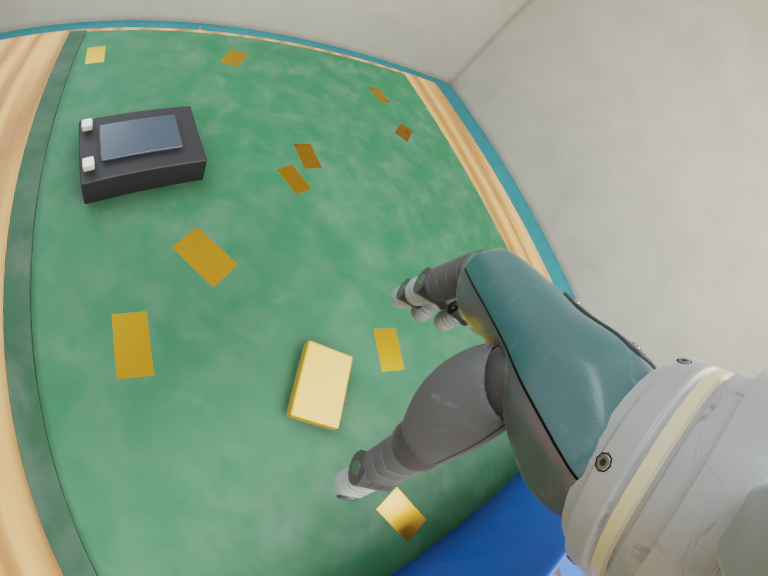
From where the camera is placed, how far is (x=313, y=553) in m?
0.231

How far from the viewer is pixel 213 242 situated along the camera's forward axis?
30.5cm

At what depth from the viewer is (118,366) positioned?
21.5 centimetres

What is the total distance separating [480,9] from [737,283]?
2.699 metres

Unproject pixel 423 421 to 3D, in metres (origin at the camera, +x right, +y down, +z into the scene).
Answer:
(0.012, 0.042, 0.104)

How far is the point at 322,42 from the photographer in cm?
203.8

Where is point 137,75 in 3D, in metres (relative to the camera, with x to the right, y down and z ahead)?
(-0.323, -0.279, 0.321)

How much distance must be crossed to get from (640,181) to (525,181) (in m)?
0.929

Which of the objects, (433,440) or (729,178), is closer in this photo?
(433,440)

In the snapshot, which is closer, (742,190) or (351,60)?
(351,60)

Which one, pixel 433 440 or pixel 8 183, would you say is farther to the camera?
pixel 8 183

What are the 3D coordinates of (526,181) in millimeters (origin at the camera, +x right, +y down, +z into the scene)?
(1123, -840, 2530)

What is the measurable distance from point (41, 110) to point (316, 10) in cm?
221.9

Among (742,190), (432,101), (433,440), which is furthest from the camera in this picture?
(742,190)

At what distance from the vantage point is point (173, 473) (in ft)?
0.675

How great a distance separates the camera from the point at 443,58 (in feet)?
8.391

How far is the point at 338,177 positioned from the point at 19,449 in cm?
44.5

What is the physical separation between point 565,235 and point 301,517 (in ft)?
8.565

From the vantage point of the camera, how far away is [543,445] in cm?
6.7

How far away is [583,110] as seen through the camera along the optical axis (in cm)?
203.2

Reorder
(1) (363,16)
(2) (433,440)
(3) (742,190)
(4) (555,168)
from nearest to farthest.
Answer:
1. (2) (433,440)
2. (3) (742,190)
3. (1) (363,16)
4. (4) (555,168)

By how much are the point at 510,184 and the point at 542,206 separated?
30.2 cm

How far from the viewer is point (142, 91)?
1.042 feet
